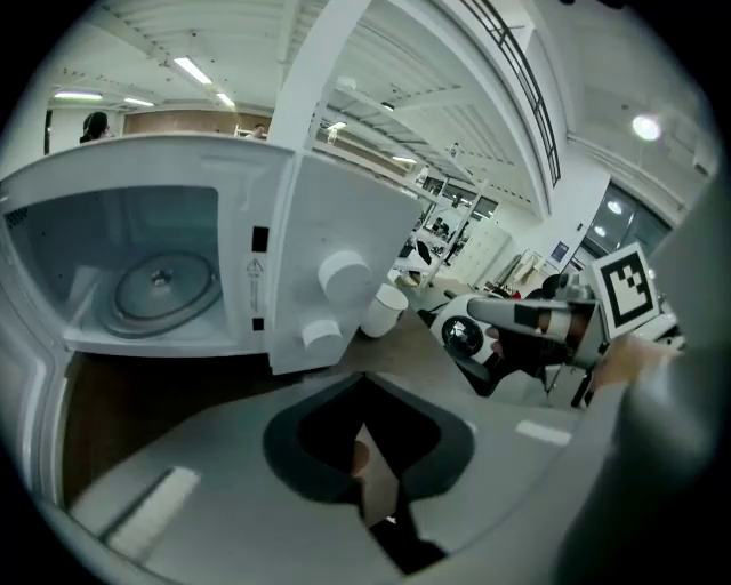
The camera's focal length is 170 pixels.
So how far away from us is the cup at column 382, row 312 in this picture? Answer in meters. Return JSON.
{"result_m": 0.290}

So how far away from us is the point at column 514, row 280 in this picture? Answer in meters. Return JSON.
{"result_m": 3.352}

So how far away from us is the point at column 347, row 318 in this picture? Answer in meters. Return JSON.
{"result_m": 0.171}

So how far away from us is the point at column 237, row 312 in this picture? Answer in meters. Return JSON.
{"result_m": 0.149}

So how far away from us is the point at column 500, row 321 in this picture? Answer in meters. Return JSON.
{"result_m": 0.142}

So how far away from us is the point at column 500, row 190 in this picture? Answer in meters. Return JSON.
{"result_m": 3.615}

